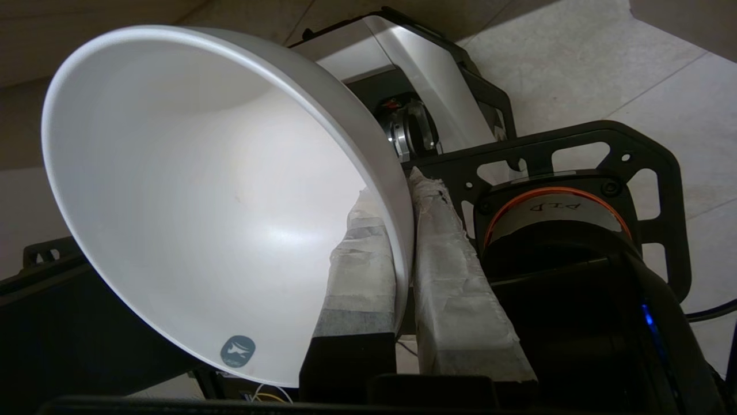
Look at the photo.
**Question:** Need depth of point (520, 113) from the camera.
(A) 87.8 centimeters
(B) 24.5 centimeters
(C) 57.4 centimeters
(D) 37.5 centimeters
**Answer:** A

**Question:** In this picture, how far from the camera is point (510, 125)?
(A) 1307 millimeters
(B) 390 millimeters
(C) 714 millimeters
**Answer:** C

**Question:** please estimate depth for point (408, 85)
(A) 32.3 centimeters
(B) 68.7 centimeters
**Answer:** B

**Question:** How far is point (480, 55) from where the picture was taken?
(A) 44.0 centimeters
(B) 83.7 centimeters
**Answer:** B

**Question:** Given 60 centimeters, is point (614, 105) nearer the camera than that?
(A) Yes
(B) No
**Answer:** B

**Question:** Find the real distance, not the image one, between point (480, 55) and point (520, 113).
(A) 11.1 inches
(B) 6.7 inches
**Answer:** B

